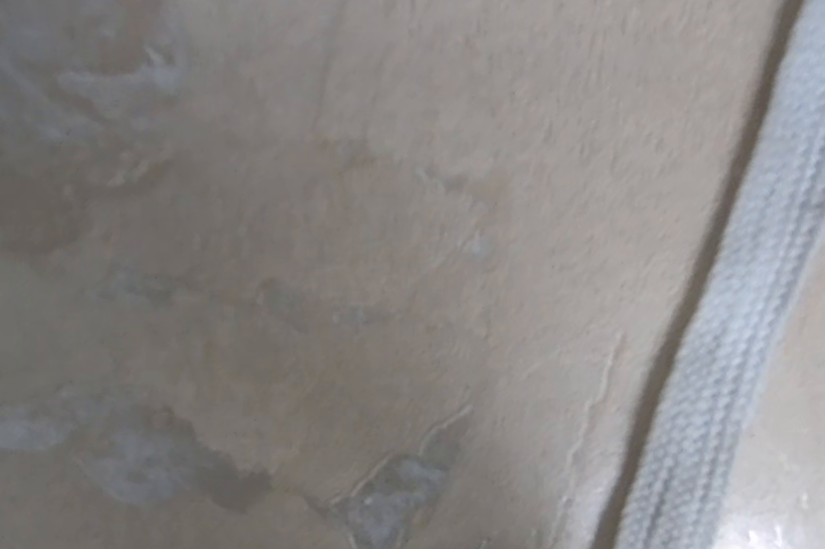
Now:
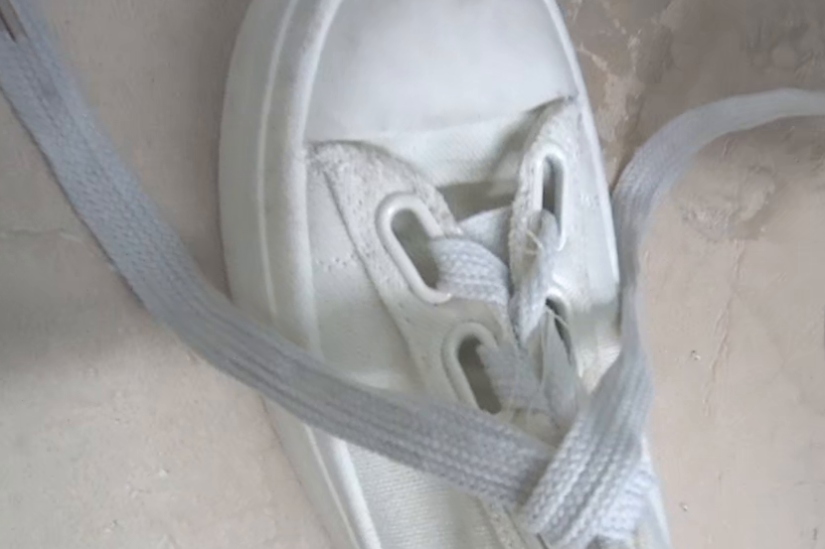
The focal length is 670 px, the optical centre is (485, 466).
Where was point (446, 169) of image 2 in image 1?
out of view
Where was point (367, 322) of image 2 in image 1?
out of view
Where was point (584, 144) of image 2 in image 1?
out of view
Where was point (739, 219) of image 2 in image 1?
out of view
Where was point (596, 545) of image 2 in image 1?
out of view
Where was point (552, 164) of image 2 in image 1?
out of view
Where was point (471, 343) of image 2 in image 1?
out of view
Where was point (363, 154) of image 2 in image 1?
out of view
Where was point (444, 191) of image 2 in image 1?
out of view
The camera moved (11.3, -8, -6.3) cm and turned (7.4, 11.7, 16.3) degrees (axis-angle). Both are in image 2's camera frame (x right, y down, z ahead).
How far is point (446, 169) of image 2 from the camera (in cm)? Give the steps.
Same point in image 1: out of view, so can't triangulate
Depth by eye ≈ 15.1 cm
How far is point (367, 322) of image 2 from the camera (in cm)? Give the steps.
Same point in image 1: out of view, so can't triangulate
Depth by eye ≈ 15.1 cm
